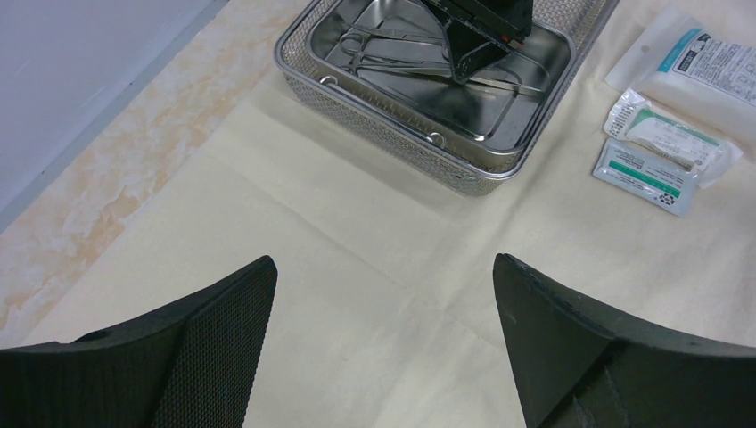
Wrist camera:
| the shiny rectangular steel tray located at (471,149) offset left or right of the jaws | right 2.9 inches |
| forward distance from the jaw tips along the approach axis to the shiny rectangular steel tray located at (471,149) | 6.9 inches |
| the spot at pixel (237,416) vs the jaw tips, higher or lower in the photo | lower |
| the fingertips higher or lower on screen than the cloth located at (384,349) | higher |
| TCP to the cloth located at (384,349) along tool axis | 1.8 inches |
